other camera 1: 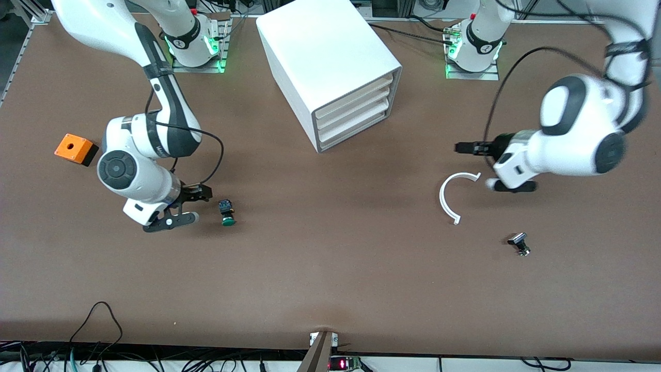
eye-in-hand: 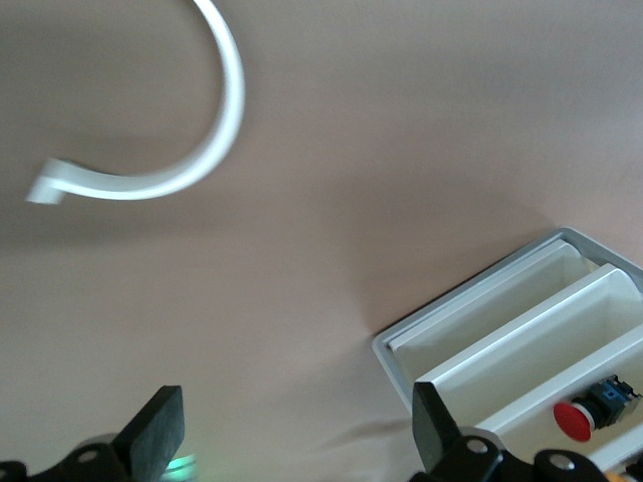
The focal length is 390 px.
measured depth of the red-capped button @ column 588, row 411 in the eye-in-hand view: 35.7 cm
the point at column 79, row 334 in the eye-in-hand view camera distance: 35.6 cm
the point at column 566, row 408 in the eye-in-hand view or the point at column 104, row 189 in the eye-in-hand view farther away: the point at column 566, row 408 in the eye-in-hand view
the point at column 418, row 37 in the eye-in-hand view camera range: 30.5 cm
